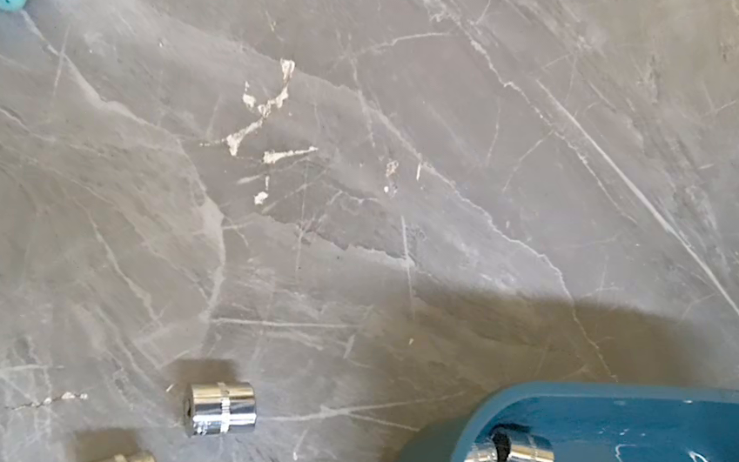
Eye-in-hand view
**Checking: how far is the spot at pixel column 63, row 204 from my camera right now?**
About 22.0 cm

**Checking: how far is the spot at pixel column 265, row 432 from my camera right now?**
About 23.1 cm

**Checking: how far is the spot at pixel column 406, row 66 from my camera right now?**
About 33.2 cm

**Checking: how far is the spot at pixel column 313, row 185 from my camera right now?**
About 28.0 cm

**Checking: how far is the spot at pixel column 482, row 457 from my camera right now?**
About 25.6 cm

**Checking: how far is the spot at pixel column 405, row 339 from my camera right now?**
About 27.8 cm

